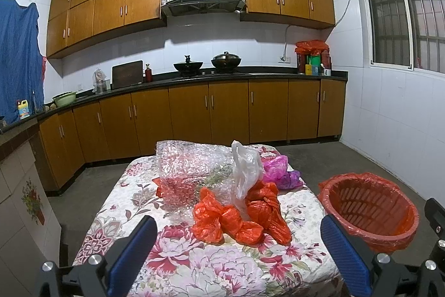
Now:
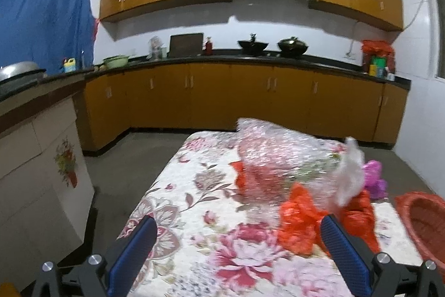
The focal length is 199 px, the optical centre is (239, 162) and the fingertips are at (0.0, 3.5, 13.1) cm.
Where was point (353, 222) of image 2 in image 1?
[255, 211]
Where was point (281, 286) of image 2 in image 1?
[196, 269]
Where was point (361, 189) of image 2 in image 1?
[258, 181]
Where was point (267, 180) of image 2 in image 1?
[180, 188]
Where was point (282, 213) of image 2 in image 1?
[194, 212]
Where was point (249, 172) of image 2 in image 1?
[165, 184]
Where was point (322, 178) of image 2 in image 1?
[226, 179]
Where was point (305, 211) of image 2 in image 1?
[210, 207]
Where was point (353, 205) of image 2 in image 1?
[253, 196]
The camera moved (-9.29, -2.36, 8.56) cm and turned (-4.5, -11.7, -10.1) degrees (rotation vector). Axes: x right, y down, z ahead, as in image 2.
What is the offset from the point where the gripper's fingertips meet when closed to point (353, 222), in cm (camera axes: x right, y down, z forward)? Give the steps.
Match in image 1: (255, 211)
Lens distortion: too large to triangulate
Depth ≈ 26.9 cm
Right of the camera ≈ 18.2 cm
Down from the camera ≈ 9.6 cm
From the fingertips = (right, down, depth) - fingertips = (18.2, 9.6, 26.9) - (0.0, 3.5, 13.1) = (18.2, 6.1, 13.8) cm
Would the fingertips close on that exact spot? no
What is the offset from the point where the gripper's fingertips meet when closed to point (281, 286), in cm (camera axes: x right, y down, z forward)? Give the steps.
Match in image 1: (196, 269)
Lens distortion: too large to triangulate
Depth ≈ 22.4 cm
Right of the camera ≈ 5.5 cm
Down from the camera ≈ 16.5 cm
From the fingertips = (right, down, depth) - fingertips = (5.5, 16.5, 22.4) - (0.0, 3.5, 13.1) = (5.5, 13.0, 9.3) cm
Would the fingertips close on that exact spot? no
